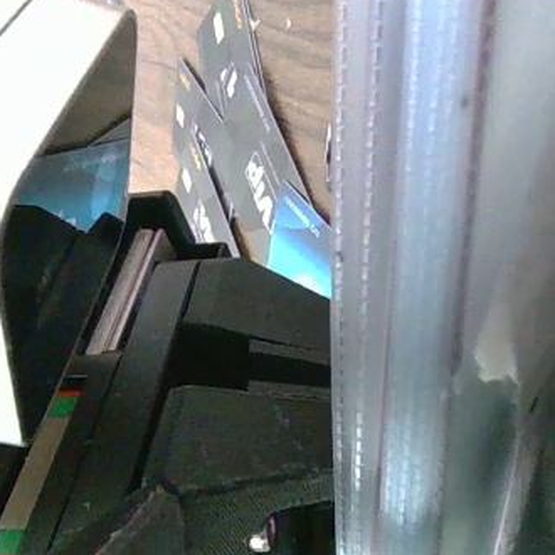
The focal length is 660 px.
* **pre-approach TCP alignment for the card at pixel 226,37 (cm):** left by 6.2, then up by 5.1
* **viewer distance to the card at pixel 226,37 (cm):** 26.8
